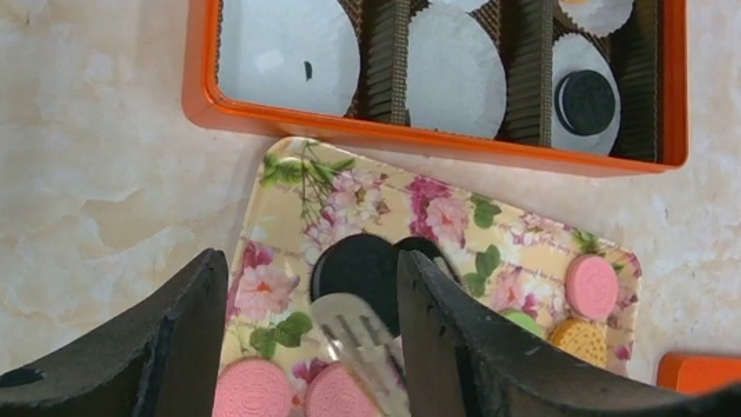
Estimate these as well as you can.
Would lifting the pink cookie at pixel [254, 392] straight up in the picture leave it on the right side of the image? no
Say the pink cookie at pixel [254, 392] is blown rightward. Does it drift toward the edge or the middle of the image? the middle
